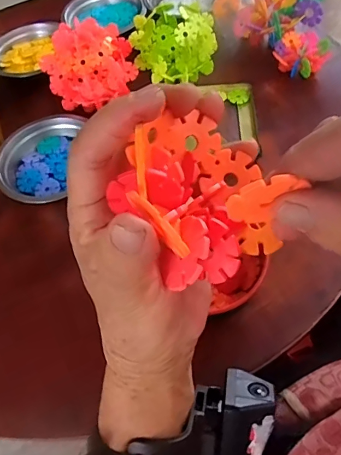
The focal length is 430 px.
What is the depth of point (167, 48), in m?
0.587
